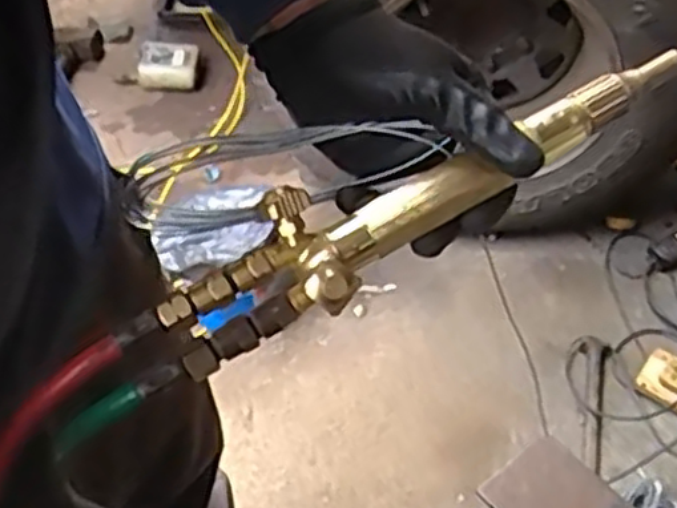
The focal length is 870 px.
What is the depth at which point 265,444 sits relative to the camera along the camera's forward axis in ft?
4.567

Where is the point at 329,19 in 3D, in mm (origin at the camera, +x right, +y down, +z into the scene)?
(-4, -120, 445)

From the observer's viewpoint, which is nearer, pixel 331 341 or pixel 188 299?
pixel 188 299

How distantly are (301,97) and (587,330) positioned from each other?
44.97 inches

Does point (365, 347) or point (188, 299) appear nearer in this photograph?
point (188, 299)

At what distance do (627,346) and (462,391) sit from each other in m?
0.295

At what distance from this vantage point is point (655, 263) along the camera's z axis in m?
1.572

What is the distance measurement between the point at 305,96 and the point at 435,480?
0.976m

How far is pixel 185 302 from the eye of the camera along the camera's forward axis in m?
0.416

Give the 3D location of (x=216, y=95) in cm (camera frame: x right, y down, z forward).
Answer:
(-26.7, -35.0, 193.1)

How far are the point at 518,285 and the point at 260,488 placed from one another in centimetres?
57.5

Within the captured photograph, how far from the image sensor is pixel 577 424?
4.564 ft

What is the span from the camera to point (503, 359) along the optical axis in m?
1.484

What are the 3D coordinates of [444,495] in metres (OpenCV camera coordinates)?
(0.161, 0.362, 1.311)

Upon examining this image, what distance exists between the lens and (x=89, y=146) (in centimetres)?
56.4

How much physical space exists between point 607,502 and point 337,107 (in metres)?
0.764

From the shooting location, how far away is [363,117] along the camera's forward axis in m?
0.449

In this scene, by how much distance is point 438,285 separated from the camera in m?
1.584

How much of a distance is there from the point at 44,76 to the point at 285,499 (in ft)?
3.348

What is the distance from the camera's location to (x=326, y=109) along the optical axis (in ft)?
1.527
